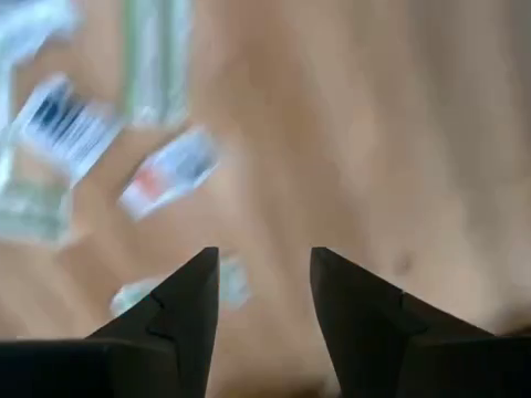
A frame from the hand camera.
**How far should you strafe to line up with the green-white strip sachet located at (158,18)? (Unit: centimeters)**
5.1cm left

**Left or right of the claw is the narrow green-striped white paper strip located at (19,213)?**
left

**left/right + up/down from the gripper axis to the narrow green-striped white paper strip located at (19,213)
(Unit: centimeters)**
14.6cm left / 3.0cm down

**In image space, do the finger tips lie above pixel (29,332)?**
yes

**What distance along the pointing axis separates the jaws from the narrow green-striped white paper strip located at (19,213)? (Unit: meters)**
0.108m

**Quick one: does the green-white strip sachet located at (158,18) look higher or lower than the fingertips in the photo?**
higher

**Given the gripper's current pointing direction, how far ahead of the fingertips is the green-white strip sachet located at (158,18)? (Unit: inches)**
4.3in

